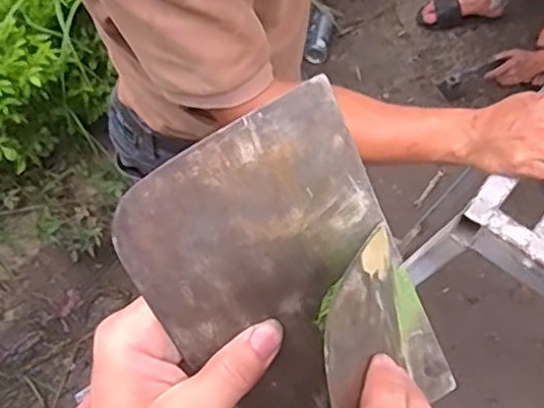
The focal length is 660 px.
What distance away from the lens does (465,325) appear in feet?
5.271

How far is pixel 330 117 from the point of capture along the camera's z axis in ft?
0.992

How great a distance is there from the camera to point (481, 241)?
650 mm

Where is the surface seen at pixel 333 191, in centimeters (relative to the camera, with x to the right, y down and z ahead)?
(2.9, -0.4, 31.3)

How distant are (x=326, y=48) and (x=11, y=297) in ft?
3.630

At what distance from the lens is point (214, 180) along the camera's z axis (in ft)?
0.964

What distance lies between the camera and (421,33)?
205.2 cm

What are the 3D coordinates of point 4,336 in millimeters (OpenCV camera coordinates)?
(-647, 327, 1611)

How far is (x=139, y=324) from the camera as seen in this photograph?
0.986 ft

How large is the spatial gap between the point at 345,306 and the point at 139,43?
0.474 metres

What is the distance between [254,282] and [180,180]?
0.061 metres

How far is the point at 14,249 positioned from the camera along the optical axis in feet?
5.422

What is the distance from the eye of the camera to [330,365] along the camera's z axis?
0.251 m

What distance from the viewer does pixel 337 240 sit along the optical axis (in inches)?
12.60

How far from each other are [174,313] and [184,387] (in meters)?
0.034

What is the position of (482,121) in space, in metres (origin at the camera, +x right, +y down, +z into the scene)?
(0.210, -0.079, 0.668)
